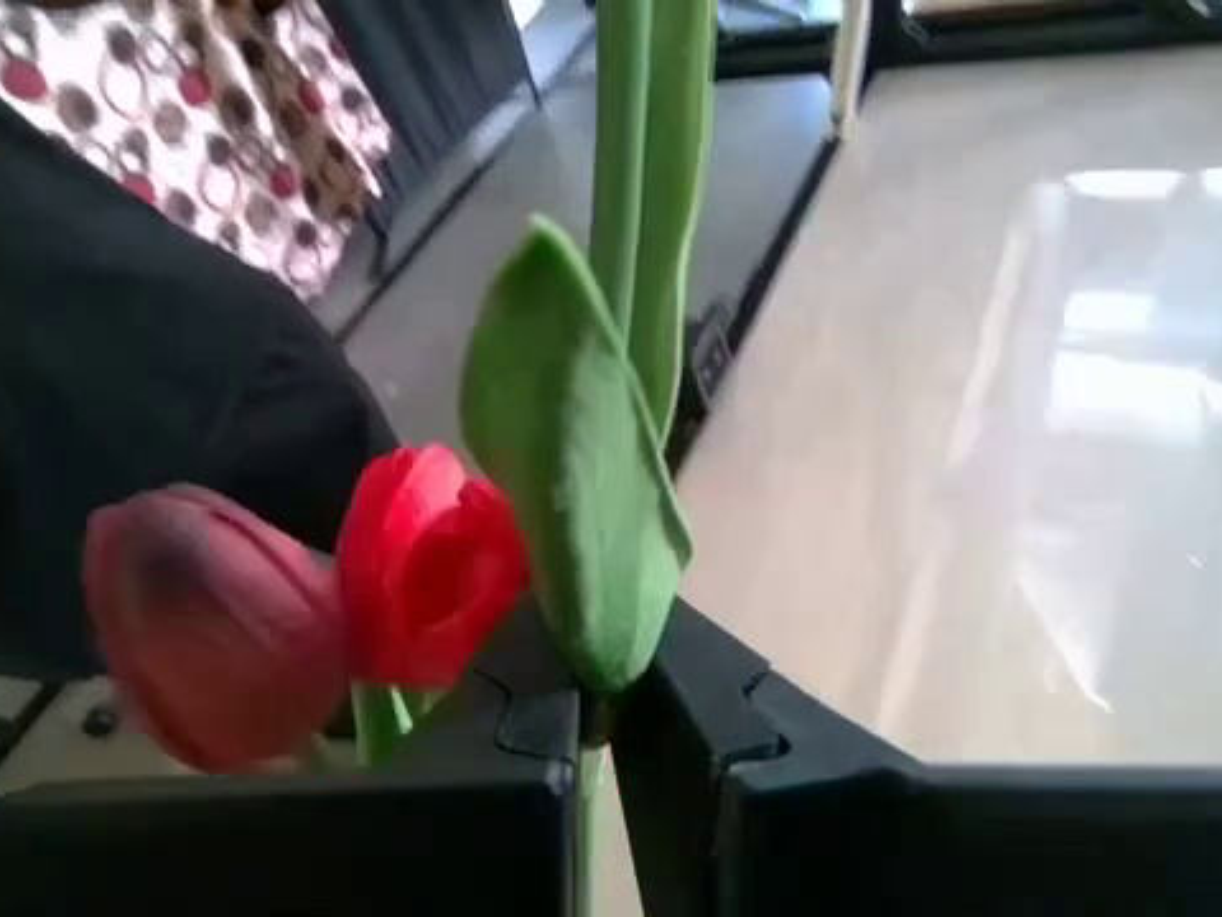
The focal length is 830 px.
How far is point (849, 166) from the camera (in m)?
0.685
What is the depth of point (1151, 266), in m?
0.514
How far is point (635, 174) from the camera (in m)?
0.079
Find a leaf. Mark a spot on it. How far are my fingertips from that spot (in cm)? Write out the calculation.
Where the fingertips would meet: pixel (610, 600), depth: about 10.9 cm
Leaf: pixel (556, 416), depth: about 7.5 cm
Ahead = object depth - fingertip depth = 7.5 - 10.9 = -3.4 cm
Right of the fingertips: about -0.8 cm
Down from the fingertips: about -2.2 cm
Straight-line distance = sqrt(ahead^2 + right^2 + down^2) = sqrt((-3.4)^2 + (-0.8)^2 + (-2.2)^2) = 4.1 cm
